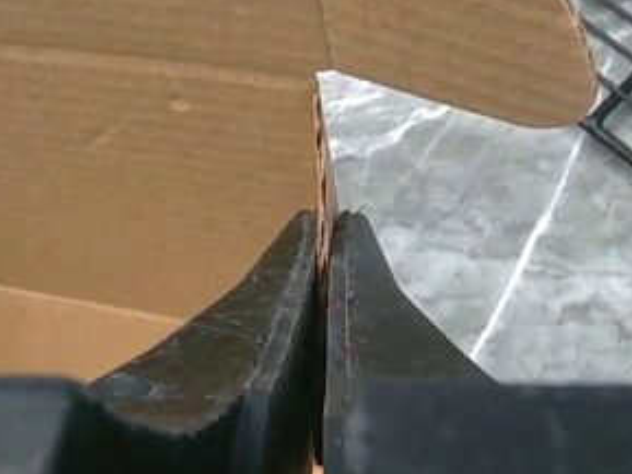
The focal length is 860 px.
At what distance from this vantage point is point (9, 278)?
22.6 cm

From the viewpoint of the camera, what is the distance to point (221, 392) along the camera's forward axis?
0.078 meters

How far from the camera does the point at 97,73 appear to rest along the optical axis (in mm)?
149

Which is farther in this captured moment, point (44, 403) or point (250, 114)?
point (250, 114)

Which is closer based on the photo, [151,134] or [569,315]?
[151,134]

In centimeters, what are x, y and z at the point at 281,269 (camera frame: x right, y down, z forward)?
(-0.5, 0.4, 11.7)

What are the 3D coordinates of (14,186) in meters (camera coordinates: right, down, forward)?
(-0.064, -0.011, 0.186)

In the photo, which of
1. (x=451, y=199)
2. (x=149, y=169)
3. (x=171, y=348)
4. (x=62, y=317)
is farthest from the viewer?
(x=451, y=199)

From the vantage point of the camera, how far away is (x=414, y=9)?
11.8 cm

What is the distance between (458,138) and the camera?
0.299 m

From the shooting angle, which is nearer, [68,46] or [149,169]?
[68,46]

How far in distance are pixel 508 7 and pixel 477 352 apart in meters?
0.173

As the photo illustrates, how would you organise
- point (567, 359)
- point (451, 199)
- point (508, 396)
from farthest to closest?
point (451, 199) > point (567, 359) > point (508, 396)

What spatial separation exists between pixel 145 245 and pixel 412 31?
96mm

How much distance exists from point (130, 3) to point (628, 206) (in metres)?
0.207

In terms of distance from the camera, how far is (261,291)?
0.108 meters

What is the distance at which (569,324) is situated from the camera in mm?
272

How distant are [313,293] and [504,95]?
40mm

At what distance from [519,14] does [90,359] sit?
167mm

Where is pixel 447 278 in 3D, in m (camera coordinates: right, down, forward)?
(0.042, 0.013, 0.279)

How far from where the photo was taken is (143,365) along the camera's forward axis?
8.7 centimetres

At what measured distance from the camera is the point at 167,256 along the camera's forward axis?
0.198 m

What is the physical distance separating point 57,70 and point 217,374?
8.7 centimetres
